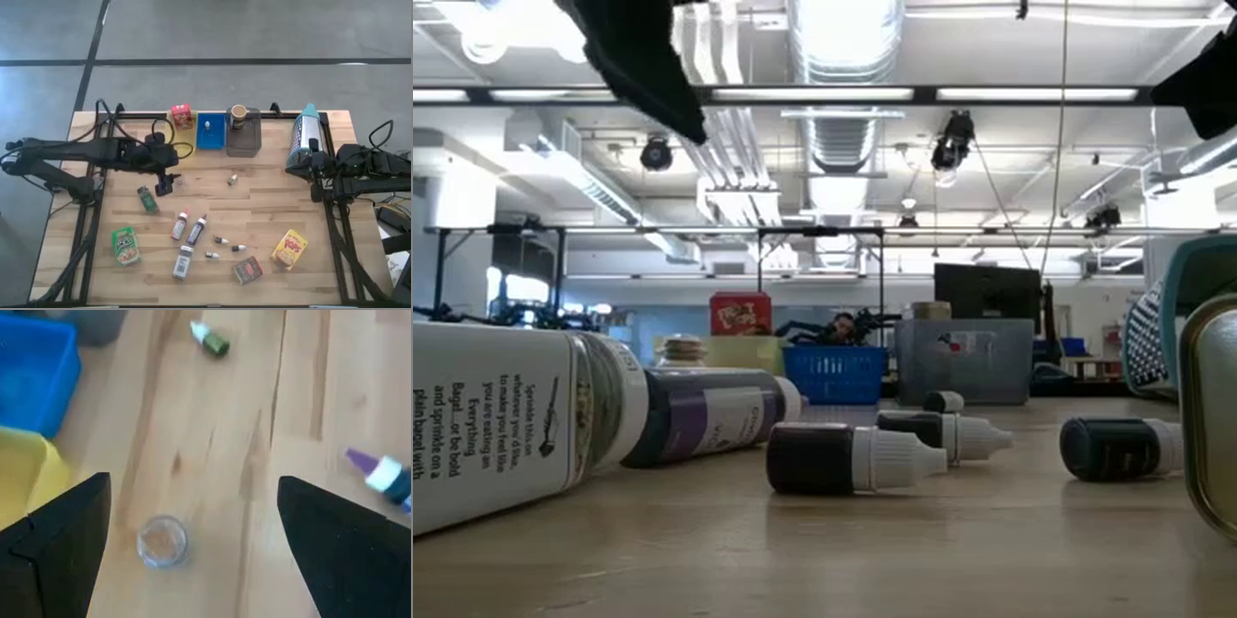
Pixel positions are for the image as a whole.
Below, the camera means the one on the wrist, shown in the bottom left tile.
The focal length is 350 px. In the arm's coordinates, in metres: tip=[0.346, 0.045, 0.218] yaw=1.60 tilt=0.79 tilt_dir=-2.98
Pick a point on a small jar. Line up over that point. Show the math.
Small jar: at (161, 541)
Where the gripper would land: (210, 551)
Error right in the image ≈ -0.034 m
Error up in the image ≈ 0.003 m
Image right, in the arm's axes = (cos(yaw), sin(yaw)) = (cos(1.60), sin(1.60)) = (-0.029, 1.000)
Image up, in the arm's axes = (-sin(yaw), cos(yaw)) = (-1.000, -0.029)
Move = error right * image right + error up * image up = -0.034 * (-0.029, 1.000) + 0.003 * (-1.000, -0.029) = (-0.002, -0.034) m
Goal = tip + move = (0.346, 0.045) + (-0.002, -0.034) = (0.344, 0.011) m
Distance to move = sqrt((-0.002)^2 + (-0.034)^2) = 0.034 m
Lined up before the move (within 0.02 m)? 0.034 >= 0.02, so no
